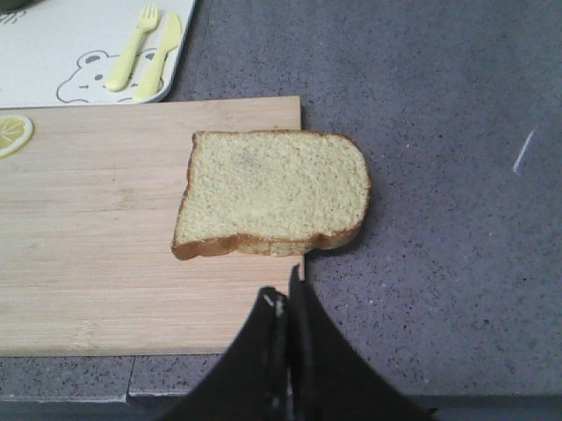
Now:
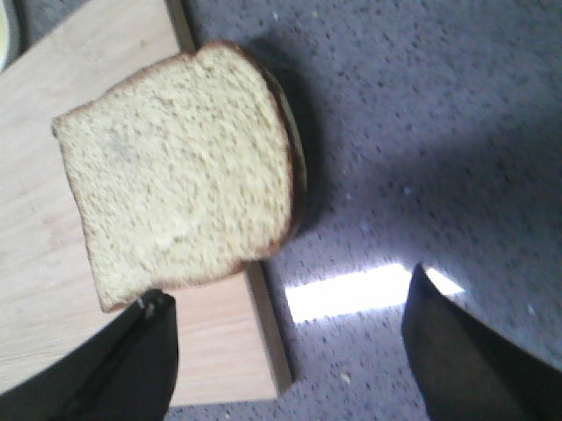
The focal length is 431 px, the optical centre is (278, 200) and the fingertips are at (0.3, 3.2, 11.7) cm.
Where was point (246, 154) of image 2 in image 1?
[342, 184]
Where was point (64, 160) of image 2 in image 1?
[192, 152]
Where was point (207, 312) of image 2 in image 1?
[259, 275]
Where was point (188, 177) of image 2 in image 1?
[295, 184]
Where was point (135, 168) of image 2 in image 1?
[255, 170]
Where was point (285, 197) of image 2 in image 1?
[361, 211]
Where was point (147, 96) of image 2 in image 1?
[283, 141]
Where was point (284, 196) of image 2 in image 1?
[361, 210]
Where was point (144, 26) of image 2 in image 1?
[280, 120]
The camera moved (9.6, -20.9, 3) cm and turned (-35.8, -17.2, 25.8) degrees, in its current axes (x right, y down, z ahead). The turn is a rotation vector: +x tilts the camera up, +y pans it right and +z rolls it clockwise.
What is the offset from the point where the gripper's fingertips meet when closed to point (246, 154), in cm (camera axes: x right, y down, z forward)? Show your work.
Same point in image 1: (342, 184)
Lens distortion: small
Without the rotation = (342, 184) rotated by (35.8, 17.2, -25.8) degrees = (429, -229)
Parallax in y = -229 - 154 = -383 px
Pixels from centre = -229 - 200 = -429 px
Depth = (focal length × move down - pixels from centre × move ahead) / parallax = (431 × (-20.9) - (-429) × 3) / (-383) = (-9007.9 - (-1287)) / (-383) = -7720.9 / (-383) = 20.2 cm
Right of the camera = (x - centre x) × depth / focal length = (246 - 278) × 20.2 / 431 = -1.5 cm
Down from the camera = (y - centre y) × depth / focal length = (154 - 200) × 20.2 / 431 = -2.2 cm
Offset = (right, down, depth) - fingertips = (-1.5, -2.2, 20.2) - (0.3, 3.2, 11.7) = (-1.8, -5.4, 8.5) cm
Between the fingers? no
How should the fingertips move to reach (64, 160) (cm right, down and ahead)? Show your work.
Same point in image 1: (192, 152)
Lens distortion: small
Without the rotation = (192, 152) rotated by (35.8, 17.2, -25.8) degrees = (228, -144)
Parallax in y = -144 - 160 = -304 px
Pixels from centre = -144 - 200 = -344 px
Depth = (focal length × move down - pixels from centre × move ahead) / parallax = (431 × (-20.9) - (-344) × 3) / (-304) = (-9007.9 - (-1032)) / (-304) = -7975.9 / (-304) = 26.2 cm
Right of the camera = (x - centre x) × depth / focal length = (64 - 278) × 26.2 / 431 = -13.0 cm
Down from the camera = (y - centre y) × depth / focal length = (160 - 200) × 26.2 / 431 = -2.4 cm
Offset = (right, down, depth) - fingertips = (-13.0, -2.4, 26.2) - (0.3, 3.2, 11.7) = (-13.3, -5.6, 14.5) cm
Between the fingers? no
